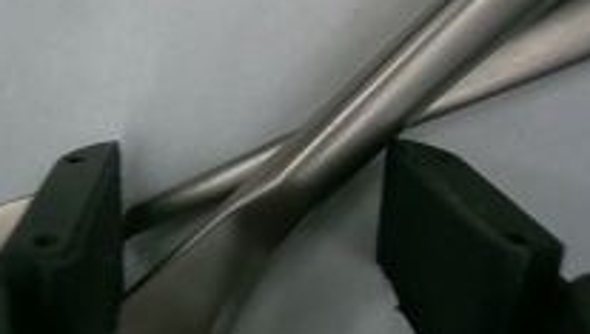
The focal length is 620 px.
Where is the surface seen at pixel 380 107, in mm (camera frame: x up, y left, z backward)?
(10, -13, -103)

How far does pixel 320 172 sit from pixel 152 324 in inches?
1.27

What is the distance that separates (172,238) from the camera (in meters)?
0.106

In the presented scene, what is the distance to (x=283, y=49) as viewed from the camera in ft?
0.354

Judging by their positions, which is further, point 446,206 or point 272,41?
point 272,41

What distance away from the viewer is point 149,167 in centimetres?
10.8

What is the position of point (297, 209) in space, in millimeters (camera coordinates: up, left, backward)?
(-6, 0, -91)

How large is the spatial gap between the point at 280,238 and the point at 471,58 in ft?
0.144

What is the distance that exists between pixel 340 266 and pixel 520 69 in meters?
0.045

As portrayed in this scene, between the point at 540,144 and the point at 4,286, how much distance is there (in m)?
0.090

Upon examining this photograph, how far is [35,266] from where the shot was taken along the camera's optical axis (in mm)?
62

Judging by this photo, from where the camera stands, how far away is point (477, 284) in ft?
0.243

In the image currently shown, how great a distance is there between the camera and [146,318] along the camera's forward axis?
8.6 centimetres

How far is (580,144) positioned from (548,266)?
0.050m

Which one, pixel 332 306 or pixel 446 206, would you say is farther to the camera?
pixel 332 306

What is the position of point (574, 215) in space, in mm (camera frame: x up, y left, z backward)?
(-8, -47, -115)

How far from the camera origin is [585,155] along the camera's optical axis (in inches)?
4.48

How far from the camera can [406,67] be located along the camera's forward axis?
0.104 metres

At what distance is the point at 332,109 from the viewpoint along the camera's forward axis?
103mm

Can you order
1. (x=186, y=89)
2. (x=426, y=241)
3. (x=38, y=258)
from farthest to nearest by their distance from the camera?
(x=186, y=89) → (x=426, y=241) → (x=38, y=258)

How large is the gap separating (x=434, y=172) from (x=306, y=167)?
0.060 feet

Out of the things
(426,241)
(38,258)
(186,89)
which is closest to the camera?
(38,258)

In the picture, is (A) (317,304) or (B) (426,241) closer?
(B) (426,241)
